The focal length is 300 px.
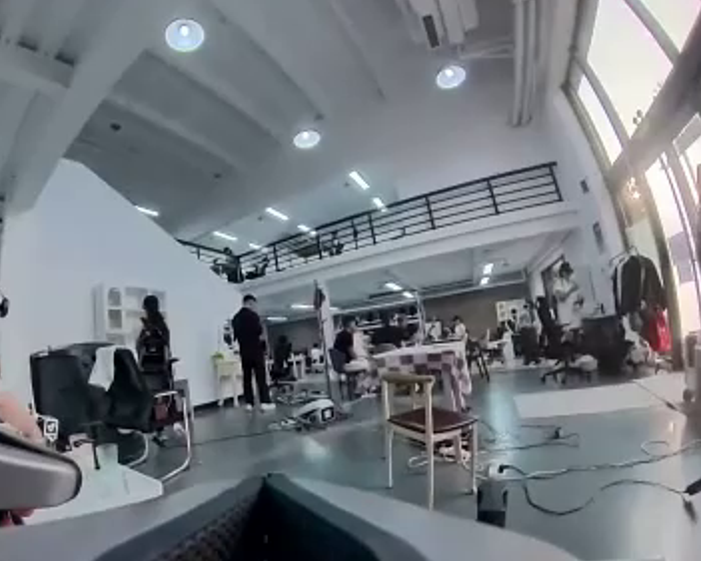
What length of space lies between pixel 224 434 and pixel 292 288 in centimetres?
369.1

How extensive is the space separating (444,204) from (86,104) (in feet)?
18.786

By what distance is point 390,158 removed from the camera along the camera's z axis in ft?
19.331

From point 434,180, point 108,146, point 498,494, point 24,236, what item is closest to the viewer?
point 498,494

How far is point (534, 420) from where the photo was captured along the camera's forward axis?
2385 mm

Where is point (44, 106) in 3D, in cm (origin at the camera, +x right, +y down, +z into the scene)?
(-173.7, -118.5, 113.8)

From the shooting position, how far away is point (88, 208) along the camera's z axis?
271.4cm

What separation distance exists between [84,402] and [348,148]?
5795 mm

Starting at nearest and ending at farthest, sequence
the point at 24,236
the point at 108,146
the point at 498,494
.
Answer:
the point at 498,494
the point at 24,236
the point at 108,146

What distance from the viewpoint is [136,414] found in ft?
5.012

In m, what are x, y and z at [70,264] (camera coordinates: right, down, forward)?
(-2.901, -0.280, 2.330)

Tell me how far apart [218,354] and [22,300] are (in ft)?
9.408

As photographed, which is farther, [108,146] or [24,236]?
[108,146]

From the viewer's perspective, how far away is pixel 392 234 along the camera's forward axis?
6214mm

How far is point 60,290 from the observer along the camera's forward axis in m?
2.147

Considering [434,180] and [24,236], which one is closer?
[24,236]

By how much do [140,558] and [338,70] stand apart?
5.728 meters

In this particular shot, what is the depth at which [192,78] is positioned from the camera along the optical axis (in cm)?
386.7

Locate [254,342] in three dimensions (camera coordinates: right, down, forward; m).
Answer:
(-1.278, 0.833, 3.865)

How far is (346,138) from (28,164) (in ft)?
17.172

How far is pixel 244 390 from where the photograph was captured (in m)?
3.770

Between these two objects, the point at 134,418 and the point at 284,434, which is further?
the point at 284,434

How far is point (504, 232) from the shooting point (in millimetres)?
5471
